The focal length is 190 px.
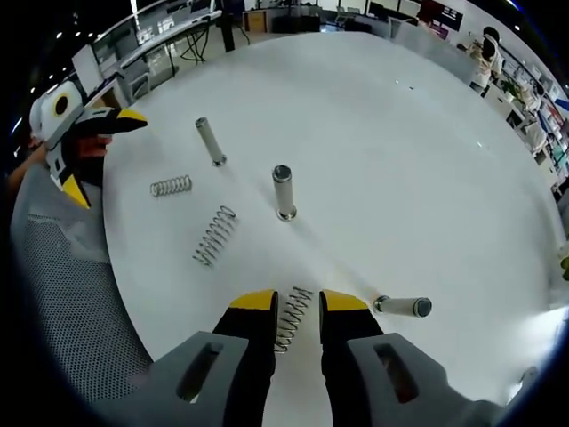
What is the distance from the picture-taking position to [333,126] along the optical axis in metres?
0.214

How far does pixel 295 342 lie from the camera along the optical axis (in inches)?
4.59

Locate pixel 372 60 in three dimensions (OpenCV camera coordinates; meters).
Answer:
(0.218, -0.411, 0.357)

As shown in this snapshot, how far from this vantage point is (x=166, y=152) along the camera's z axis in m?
0.209

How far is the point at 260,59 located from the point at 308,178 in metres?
0.387

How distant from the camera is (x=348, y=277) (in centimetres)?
13.8

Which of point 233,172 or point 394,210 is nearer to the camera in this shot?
point 394,210

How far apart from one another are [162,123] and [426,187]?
15.94 inches

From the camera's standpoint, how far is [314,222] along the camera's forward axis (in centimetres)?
15.9

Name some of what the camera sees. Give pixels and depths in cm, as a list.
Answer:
- spring (292, 318): 12.5 cm

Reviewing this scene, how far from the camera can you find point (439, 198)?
16.6cm

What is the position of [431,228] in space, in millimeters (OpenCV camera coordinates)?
(140, 18, 152)

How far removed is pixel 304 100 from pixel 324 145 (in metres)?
0.102

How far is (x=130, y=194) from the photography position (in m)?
0.182

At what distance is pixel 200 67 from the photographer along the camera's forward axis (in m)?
0.366

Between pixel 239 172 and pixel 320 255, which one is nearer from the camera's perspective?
pixel 320 255

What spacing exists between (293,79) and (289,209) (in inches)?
10.48

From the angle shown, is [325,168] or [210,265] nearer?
[210,265]
